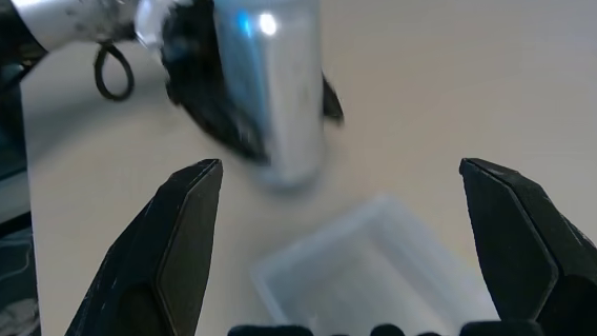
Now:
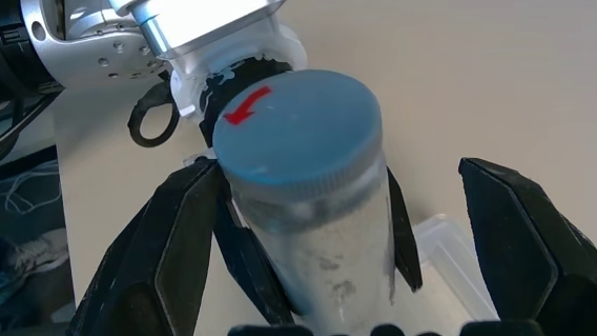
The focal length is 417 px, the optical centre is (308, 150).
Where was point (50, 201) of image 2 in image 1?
[18, 271]
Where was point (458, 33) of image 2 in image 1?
[399, 50]
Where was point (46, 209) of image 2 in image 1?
[12, 280]
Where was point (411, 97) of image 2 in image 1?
[359, 99]
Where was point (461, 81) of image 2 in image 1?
[403, 84]
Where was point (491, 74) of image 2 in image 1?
[428, 77]
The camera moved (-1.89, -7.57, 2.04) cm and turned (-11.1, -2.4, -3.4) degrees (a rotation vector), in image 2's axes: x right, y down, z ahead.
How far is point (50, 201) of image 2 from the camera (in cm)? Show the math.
Match in image 1: (18, 271)
Lens distortion: small
Without the rotation = (18, 271) rotated by (11.1, 2.4, 3.4) degrees = (48, 169)
Parallax in y = 169 − 201 = -32 px
Pixels from centre = 169 − 150 = 19 px
Depth = (focal length × move down − pixels from centre × move ahead) ÷ parallax = (417 × (-7.57) − 19 × 2.04) ÷ (-32) = (-3156.69 − 38.76) ÷ (-32) = -3195.45 ÷ (-32) = 99.9 cm
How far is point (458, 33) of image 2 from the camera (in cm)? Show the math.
Match in image 1: (399, 50)
Lens distortion: small
Without the rotation = (399, 50) rotated by (11.1, 2.4, 3.4) degrees = (433, -36)
Parallax in y = -36 − 33 = -69 px
Pixels from centre = -36 − 150 = -186 px
Depth = (focal length × move down − pixels from centre × move ahead) ÷ parallax = (417 × (-7.57) − (-186) × 2.04) ÷ (-69) = (-3156.69 − (-379.44)) ÷ (-69) = -2777.25 ÷ (-69) = 40.2 cm
